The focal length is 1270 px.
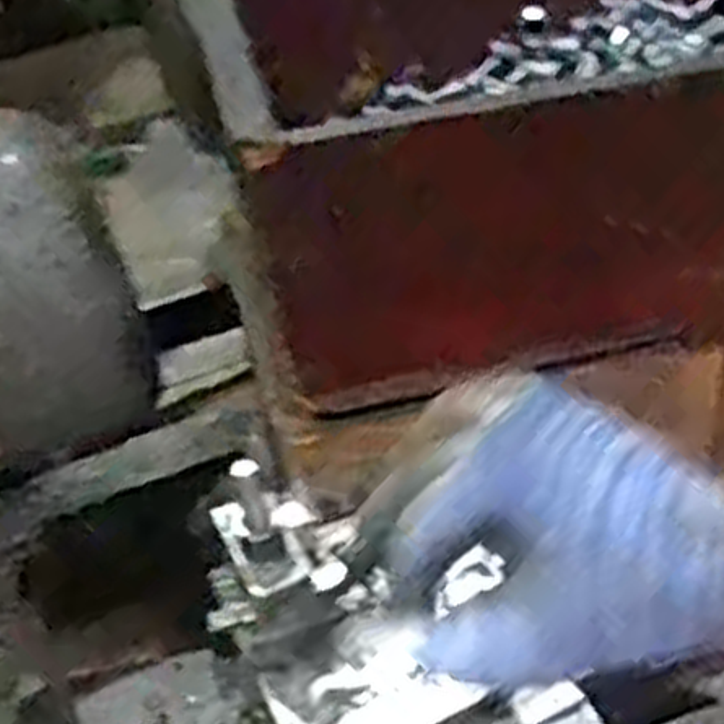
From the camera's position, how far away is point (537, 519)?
0.341m

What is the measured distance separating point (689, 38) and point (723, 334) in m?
0.197

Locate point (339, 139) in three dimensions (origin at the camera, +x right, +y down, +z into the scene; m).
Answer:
(-0.009, -0.096, 0.576)

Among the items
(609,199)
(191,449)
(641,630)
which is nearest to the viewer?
(641,630)

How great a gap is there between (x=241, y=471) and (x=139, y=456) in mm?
484

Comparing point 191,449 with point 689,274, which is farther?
point 191,449

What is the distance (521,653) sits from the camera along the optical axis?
1.122 feet

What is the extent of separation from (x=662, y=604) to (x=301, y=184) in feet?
1.023

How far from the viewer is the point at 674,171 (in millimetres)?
624

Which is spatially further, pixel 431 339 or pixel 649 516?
pixel 431 339

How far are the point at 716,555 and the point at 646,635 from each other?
30mm

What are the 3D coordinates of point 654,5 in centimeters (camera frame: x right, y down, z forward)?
(17.9, -21.4, 79.2)

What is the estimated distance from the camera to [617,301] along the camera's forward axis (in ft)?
2.229

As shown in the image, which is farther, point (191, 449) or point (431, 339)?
point (191, 449)

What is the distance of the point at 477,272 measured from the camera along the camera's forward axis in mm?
615

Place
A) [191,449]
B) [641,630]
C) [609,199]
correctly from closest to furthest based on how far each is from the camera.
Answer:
[641,630] < [609,199] < [191,449]

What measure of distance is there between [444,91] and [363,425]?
234 millimetres

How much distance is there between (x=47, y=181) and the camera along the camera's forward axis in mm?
673

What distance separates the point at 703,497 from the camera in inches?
13.92

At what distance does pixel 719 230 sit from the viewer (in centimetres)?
65.1

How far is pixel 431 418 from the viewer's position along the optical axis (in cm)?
39.7

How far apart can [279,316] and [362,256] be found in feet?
0.179

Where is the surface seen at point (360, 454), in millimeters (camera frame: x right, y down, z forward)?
(-1, 49, 669)
